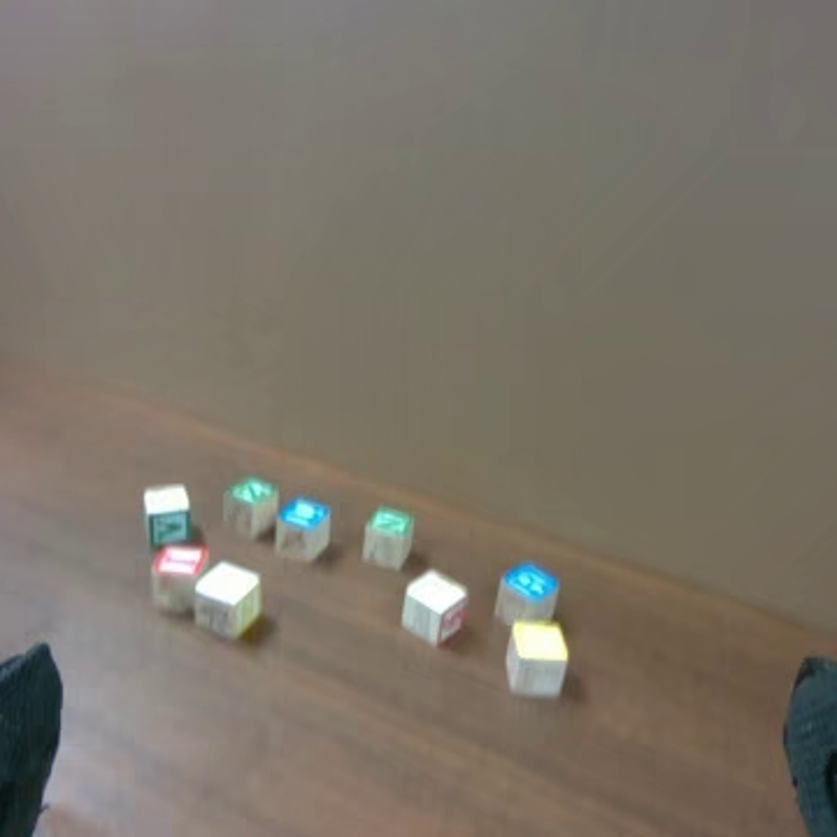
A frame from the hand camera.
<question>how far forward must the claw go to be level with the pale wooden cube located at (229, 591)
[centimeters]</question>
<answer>approx. 31.1 centimeters</answer>
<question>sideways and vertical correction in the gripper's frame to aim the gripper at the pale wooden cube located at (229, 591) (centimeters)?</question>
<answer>12.5 centimeters left, 22.4 centimeters down</answer>
